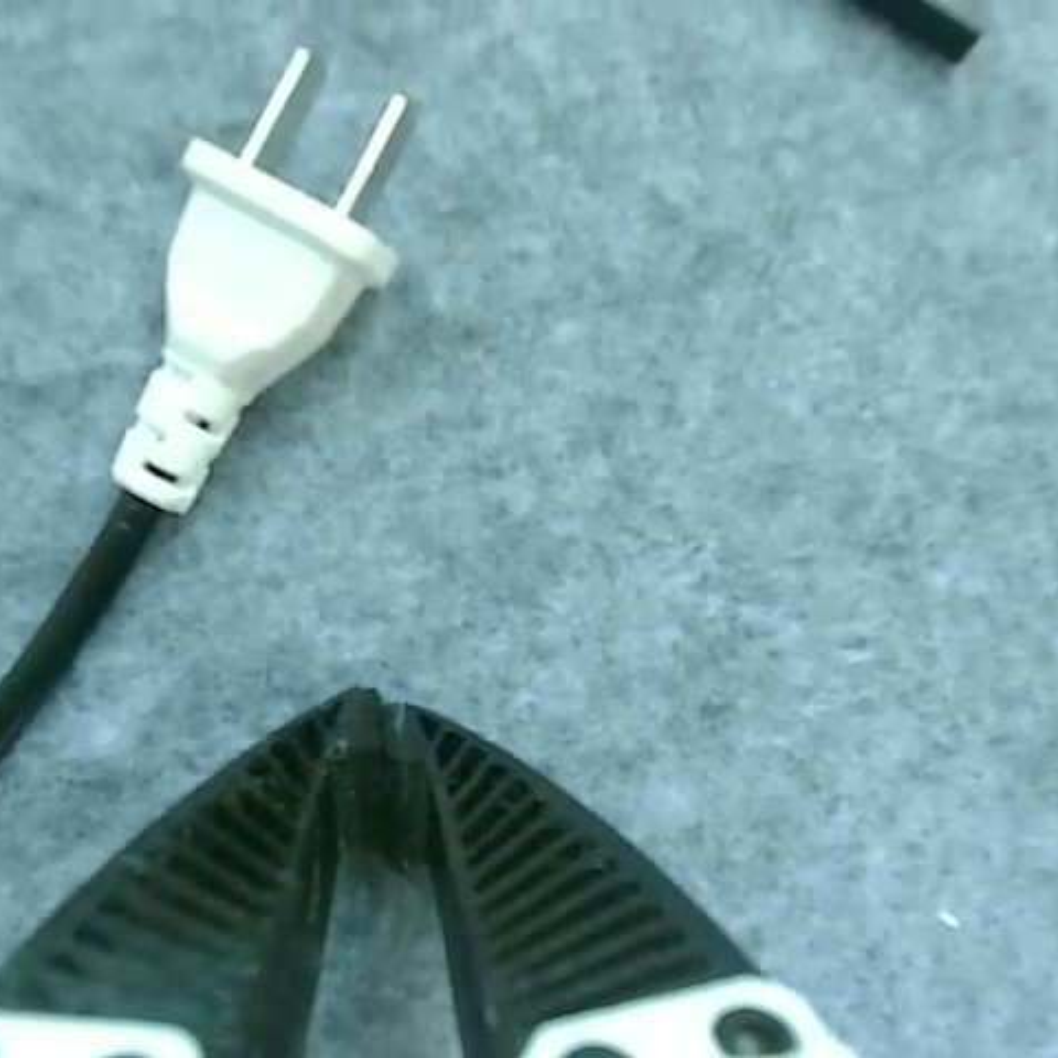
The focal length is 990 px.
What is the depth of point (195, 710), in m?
0.12
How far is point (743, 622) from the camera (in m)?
0.12
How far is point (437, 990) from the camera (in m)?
0.12
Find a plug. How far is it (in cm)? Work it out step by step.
Pixel: (274, 265)
Edges: (168, 264), (350, 306)
Apparent span = sqrt((350 - 168)^2 + (306 - 264)^2) = 187 px
Real span: about 2.0 cm
Distance = focal length * real span / apparent span = 990 * 2.0 / 187 = 10.6 cm
